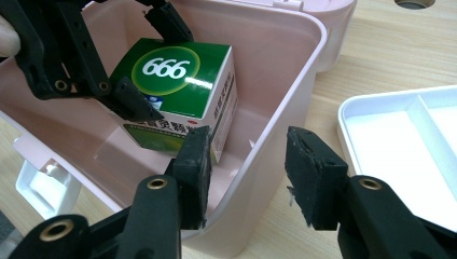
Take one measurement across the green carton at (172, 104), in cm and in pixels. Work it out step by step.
True span ≈ 9.5 cm
Opposite edges: (168, 152), (178, 43)
Span in pixels = √((178 − 168)² + (152 − 43)²) = 109 px
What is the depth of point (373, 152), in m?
0.22
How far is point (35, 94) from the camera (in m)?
0.12
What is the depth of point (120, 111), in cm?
15.2
